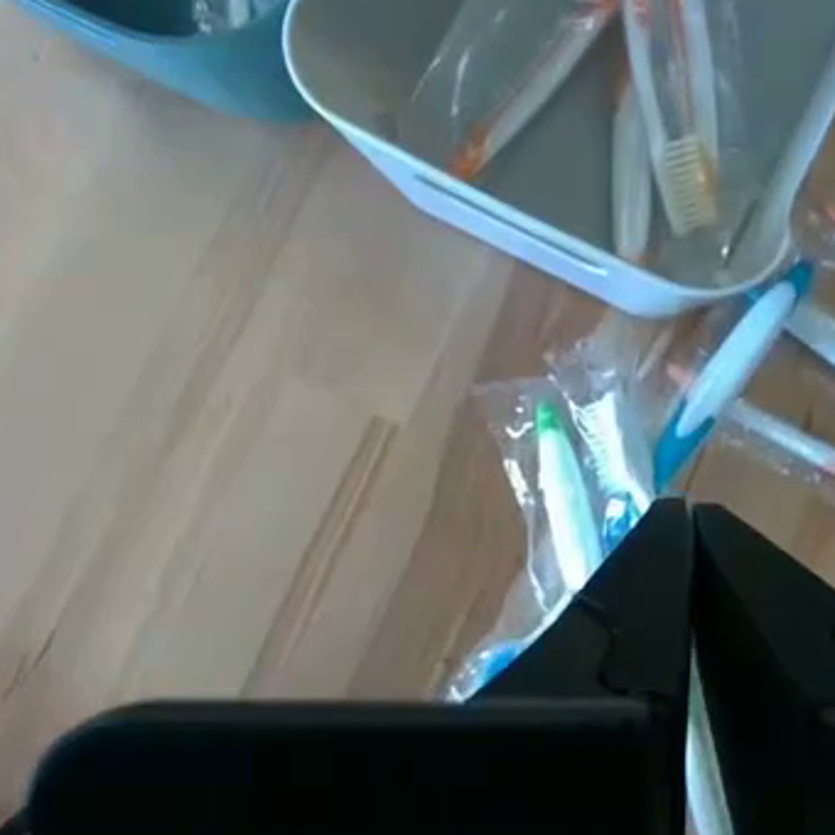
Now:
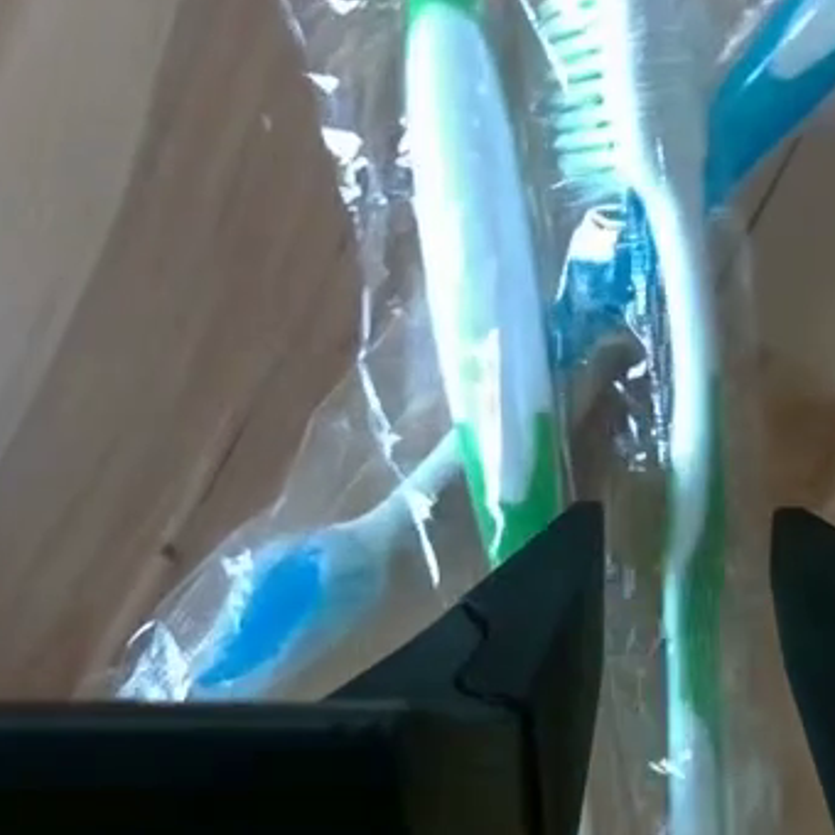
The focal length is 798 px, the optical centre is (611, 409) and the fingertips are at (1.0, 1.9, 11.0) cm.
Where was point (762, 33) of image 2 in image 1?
[671, 422]
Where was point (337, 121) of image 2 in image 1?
[515, 475]
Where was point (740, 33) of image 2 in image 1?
[670, 421]
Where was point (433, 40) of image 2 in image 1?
[548, 443]
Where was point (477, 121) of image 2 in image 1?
[567, 470]
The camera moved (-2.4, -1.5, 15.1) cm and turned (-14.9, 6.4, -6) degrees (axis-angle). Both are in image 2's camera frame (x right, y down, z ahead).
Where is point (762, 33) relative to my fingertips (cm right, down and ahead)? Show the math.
Same point in image 1: (671, 422)
Lens distortion: small
Without the rotation = (671, 422) rotated by (14.9, -6.4, 6) degrees = (591, 213)
Shift in y = 213 - 33 = 180 px
Pixels from centre = 213 - 409 = -196 px
Depth = (focal length * move down - pixels from centre * move ahead) / shift = (798 * (-1.5) - (-196) * 15.1) / 180 = (-1197 - (-2959.6)) / 180 = 1762.6 / 180 = 9.8 cm
Right of the camera = (x - centre x) * depth / focal length = (762 - 611) * 9.8 / 798 = 1.9 cm
Down from the camera = (y - centre y) * depth / focal length = (33 - 409) * 9.8 / 798 = -4.6 cm
From the fingertips = (right, down, depth) - fingertips = (1.9, -4.6, 9.8) - (1.0, 1.9, 11.0) = (0.9, -6.5, -1.2) cm
If I closed now, would that point be between the fingertips? no
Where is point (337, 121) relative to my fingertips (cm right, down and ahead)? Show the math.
Same point in image 1: (515, 475)
Lens distortion: small
Without the rotation = (515, 475) rotated by (14.9, -6.4, 6) degrees = (425, 249)
Shift in y = 249 - 121 = 128 px
Pixels from centre = 249 - 409 = -160 px
Depth = (focal length * move down - pixels from centre * move ahead) / shift = (798 * (-1.5) - (-160) * 15.1) / 128 = (-1197 - (-2416)) / 128 = 1219 / 128 = 9.5 cm
Right of the camera = (x - centre x) * depth / focal length = (337 - 611) * 9.5 / 798 = -3.3 cm
Down from the camera = (y - centre y) * depth / focal length = (121 - 409) * 9.5 / 798 = -3.4 cm
From the fingertips = (right, down, depth) - fingertips = (-3.3, -3.4, 9.5) - (1.0, 1.9, 11.0) = (-4.3, -5.3, -1.5) cm
If I closed now, would that point be between the fingertips? no
